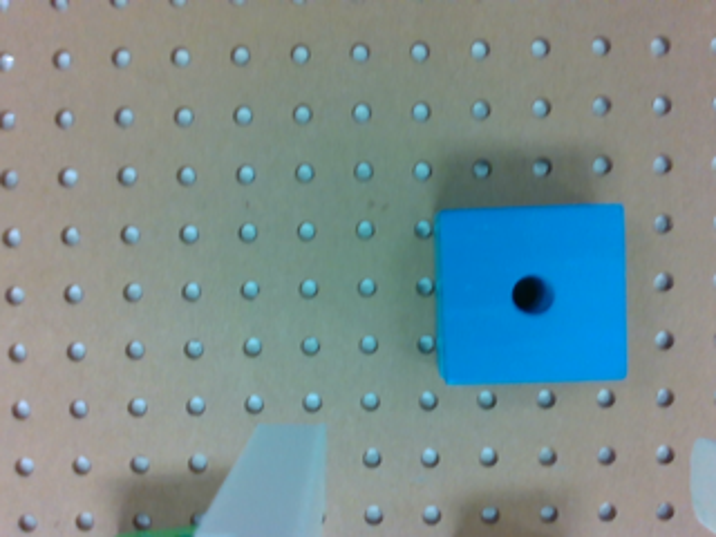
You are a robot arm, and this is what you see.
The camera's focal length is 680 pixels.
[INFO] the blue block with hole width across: 7.2 centimeters
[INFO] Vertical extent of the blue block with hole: 3.1 centimeters
